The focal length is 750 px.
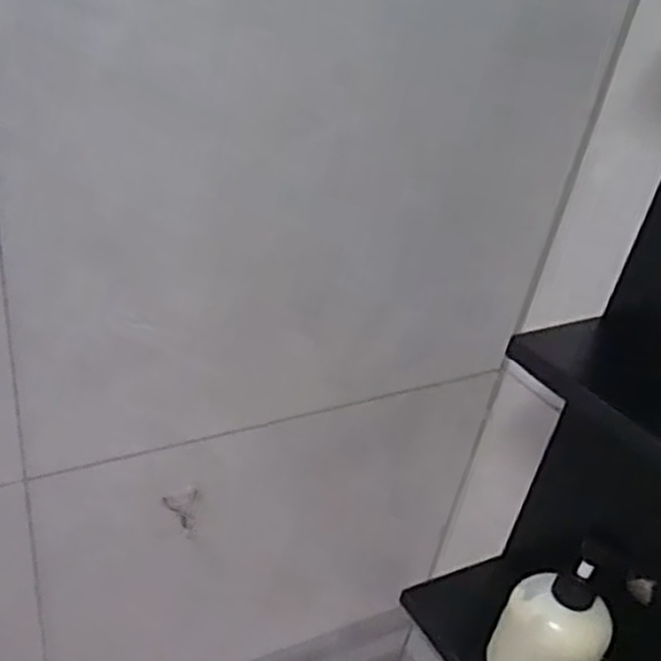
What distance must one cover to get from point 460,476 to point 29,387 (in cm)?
42.2

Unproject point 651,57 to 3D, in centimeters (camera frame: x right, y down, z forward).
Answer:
(19.2, -16.6, 51.6)

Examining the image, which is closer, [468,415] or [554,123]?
[554,123]

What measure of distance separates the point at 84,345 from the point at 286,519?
27.4 centimetres

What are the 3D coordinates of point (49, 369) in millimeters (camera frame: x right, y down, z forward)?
(-166, 24, 417)

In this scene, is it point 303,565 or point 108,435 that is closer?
point 108,435

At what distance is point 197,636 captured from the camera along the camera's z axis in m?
0.64

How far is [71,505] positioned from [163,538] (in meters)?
0.09

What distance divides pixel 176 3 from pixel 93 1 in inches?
1.51

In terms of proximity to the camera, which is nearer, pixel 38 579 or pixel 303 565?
pixel 38 579

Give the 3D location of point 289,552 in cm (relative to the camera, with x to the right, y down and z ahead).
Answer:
(-3.9, 19.8, 64.9)

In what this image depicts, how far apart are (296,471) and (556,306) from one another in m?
0.24

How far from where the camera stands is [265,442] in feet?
1.84

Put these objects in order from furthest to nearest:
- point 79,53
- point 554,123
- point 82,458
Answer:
point 554,123 > point 82,458 > point 79,53

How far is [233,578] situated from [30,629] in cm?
17.4

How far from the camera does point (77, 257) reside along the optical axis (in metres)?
0.39

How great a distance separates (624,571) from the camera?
546 mm

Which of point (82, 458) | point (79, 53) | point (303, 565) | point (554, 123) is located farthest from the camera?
point (303, 565)

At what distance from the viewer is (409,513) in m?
0.70

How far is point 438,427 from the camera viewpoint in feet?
2.17

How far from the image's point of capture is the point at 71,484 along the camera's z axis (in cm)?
47.9

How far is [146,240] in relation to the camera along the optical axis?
41.0 cm

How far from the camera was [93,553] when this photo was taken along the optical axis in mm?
527
